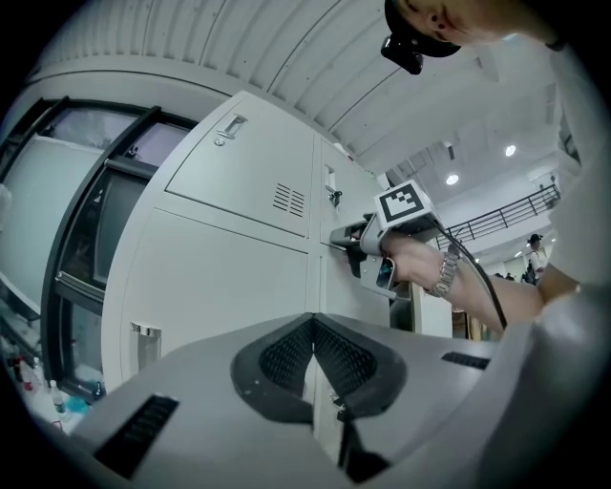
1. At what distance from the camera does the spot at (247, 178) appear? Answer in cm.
Its depth is about 24.0 cm.
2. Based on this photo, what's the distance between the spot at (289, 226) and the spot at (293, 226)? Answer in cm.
Approximately 0.8 cm.
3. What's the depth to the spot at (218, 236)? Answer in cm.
About 18.5 cm from the camera.
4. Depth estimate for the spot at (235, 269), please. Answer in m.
Roughly 0.186 m.
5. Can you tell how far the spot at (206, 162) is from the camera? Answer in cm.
The spot at (206, 162) sits about 19.9 cm away.
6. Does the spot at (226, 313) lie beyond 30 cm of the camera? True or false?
false
